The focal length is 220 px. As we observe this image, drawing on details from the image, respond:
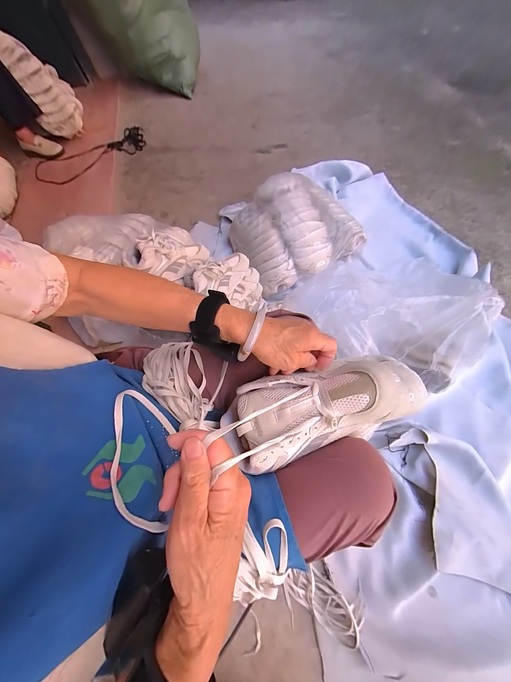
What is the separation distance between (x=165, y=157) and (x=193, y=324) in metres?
1.483

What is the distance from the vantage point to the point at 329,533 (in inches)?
9.65

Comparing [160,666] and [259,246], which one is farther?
[259,246]

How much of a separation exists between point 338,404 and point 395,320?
42.0 cm

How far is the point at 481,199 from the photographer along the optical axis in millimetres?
1059

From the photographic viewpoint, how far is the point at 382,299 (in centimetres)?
53.9

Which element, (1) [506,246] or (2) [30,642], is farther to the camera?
(1) [506,246]

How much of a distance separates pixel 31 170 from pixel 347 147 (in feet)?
5.820

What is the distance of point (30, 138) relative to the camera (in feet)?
4.156

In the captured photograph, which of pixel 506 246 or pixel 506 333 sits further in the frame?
pixel 506 246

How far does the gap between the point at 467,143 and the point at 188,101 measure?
171.0cm

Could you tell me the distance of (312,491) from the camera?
0.258m

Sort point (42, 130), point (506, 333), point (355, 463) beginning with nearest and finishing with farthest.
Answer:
1. point (355, 463)
2. point (506, 333)
3. point (42, 130)

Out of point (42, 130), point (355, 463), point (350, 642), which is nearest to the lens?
point (355, 463)

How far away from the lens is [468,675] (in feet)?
1.519

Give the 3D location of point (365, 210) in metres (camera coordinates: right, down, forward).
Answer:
(0.521, -0.617, 1.039)

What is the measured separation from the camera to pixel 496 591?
53.2cm

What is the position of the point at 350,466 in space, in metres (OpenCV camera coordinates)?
(0.114, 0.150, 0.262)

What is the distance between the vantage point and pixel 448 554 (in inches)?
20.68

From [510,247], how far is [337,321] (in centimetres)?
101.2

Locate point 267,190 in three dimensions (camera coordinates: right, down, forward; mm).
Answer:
(46, -560, 819)

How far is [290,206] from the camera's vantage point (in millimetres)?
751

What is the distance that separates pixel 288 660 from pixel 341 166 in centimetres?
165.1
